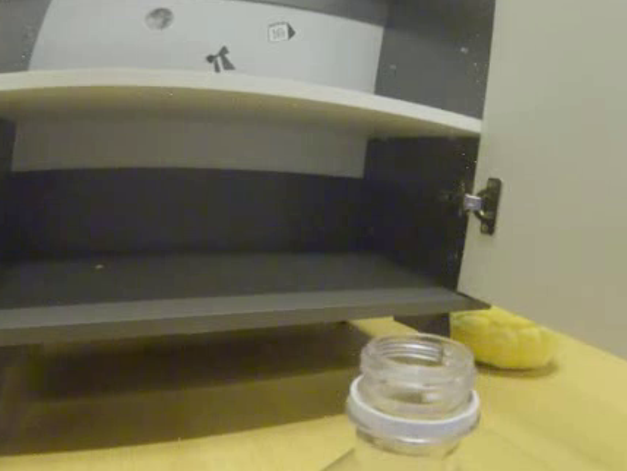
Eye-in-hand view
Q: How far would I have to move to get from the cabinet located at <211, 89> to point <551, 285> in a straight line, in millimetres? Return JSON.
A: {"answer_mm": 338}
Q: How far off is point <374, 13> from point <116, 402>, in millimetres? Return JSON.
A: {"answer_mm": 695}
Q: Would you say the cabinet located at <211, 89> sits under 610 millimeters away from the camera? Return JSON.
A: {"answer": true}
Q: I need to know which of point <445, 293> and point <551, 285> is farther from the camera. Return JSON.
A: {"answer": "point <445, 293>"}
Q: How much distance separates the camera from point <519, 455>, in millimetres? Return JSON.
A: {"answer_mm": 339}
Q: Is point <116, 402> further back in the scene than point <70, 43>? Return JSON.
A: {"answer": false}
